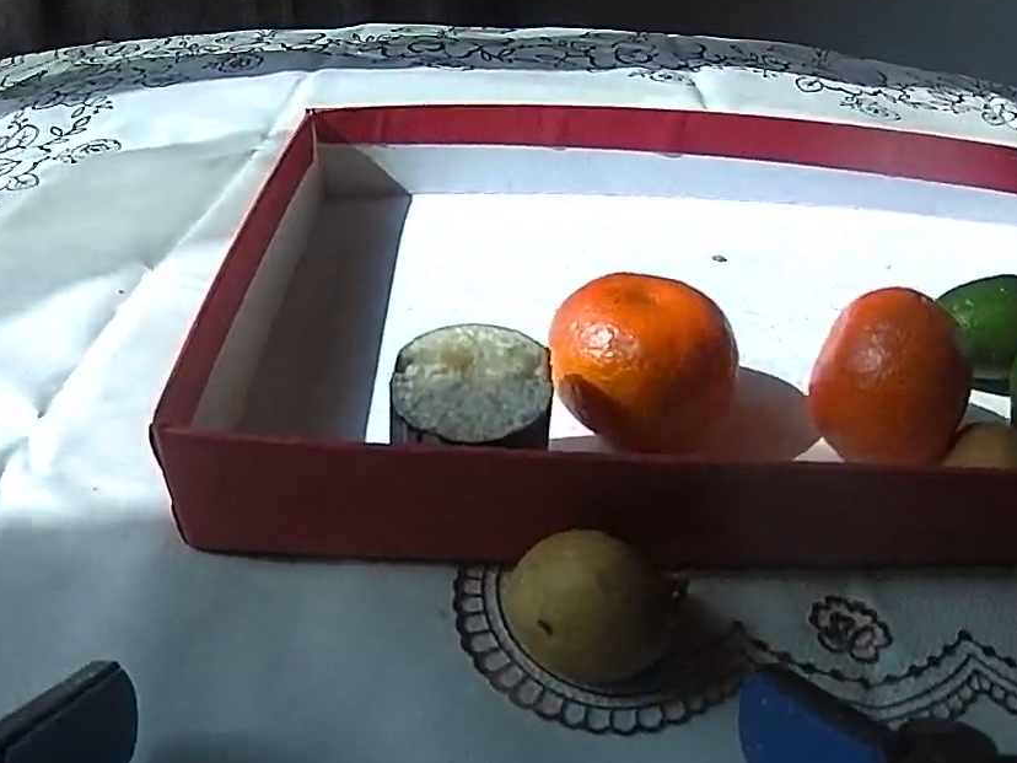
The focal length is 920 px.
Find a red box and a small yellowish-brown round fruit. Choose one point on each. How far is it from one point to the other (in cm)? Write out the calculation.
Red box: pixel (710, 506), depth ≈ 17.3 cm
Small yellowish-brown round fruit: pixel (587, 607), depth ≈ 15.4 cm
Gap in the image plane ≈ 3.2 cm
Depth gap = 17.3 - 15.4 = 1.9 cm
Straight-line distance = sqrt(gap in the image plane^2 + depth gap^2) = sqrt(3.2^2 + 1.9^2) = 3.7 cm
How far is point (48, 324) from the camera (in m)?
0.27
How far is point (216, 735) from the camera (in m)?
0.16
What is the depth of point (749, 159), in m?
0.32
